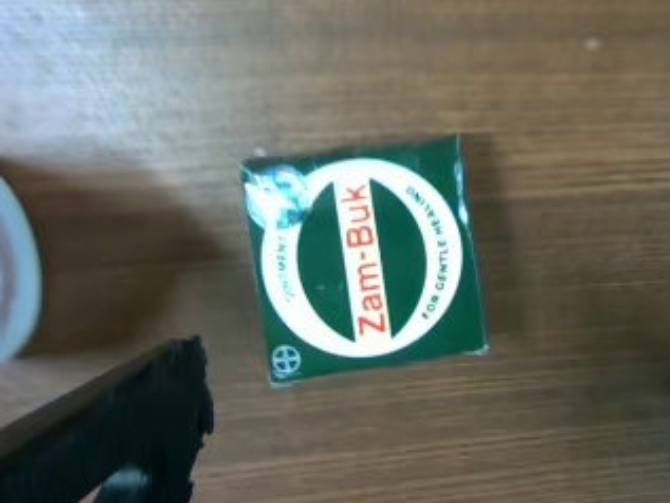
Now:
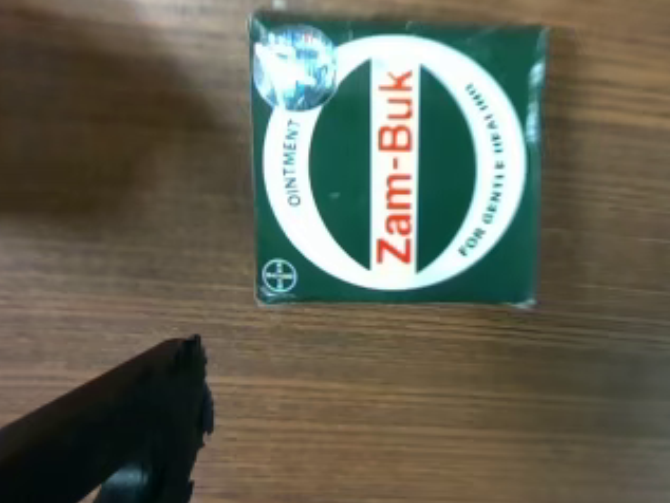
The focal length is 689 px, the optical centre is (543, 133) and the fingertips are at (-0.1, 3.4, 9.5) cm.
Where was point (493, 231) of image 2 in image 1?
[445, 295]
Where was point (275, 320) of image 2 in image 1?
[289, 406]
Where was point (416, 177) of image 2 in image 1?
[380, 263]
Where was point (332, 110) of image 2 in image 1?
[310, 224]
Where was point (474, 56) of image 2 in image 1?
[408, 165]
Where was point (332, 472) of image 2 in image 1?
out of view
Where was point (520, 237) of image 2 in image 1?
[468, 296]
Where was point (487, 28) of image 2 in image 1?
[415, 143]
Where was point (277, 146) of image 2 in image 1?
[272, 258]
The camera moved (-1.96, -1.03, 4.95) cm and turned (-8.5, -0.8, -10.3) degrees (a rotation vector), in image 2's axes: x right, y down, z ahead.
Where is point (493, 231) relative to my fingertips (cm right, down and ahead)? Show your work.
Match in image 1: (445, 295)
Lens distortion: small
With the camera's turn undone = (445, 295) rotated by (8.5, 0.8, 10.3) degrees = (439, 172)
Disparity in y = 172 - 231 = -59 px
Pixels from centre = 172 - 133 = 39 px
Depth = (focal length × move down - pixels from centre × move ahead) / disparity = (689 × (-1.03) - 39 × 4.95) / (-59) = (-709.67 - 193.05) / (-59) = -902.72 / (-59) = 15.3 cm
Right of the camera = (x - centre x) × depth / focal length = (493 - 543) × 15.3 / 689 = -1.1 cm
Down from the camera = (y - centre y) × depth / focal length = (231 - 133) × 15.3 / 689 = 2.2 cm
From the fingertips = (right, down, depth) - fingertips = (-1.1, 2.2, 15.3) - (-0.1, 3.4, 9.5) = (-1.0, -1.2, 5.8) cm
Between the fingers? no
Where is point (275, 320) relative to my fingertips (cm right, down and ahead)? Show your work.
Match in image 1: (289, 406)
Lens distortion: small
With the camera's turn undone = (289, 406) rotated by (8.5, 0.8, 10.3) degrees = (276, 247)
Disparity in y = 247 - 320 = -73 px
Pixels from centre = 247 - 133 = 114 px
Depth = (focal length × move down - pixels from centre × move ahead) / disparity = (689 × (-1.03) - 114 × 4.95) / (-73) = (-709.67 - 564.3) / (-73) = -1273.97 / (-73) = 17.5 cm
Right of the camera = (x - centre x) × depth / focal length = (275 - 543) × 17.5 / 689 = -6.8 cm
Down from the camera = (y - centre y) × depth / focal length = (320 - 133) × 17.5 / 689 = 4.7 cm
From the fingertips = (right, down, depth) - fingertips = (-6.8, 4.7, 17.5) - (-0.1, 3.4, 9.5) = (-6.7, 1.3, 8.0) cm
Between the fingers? no
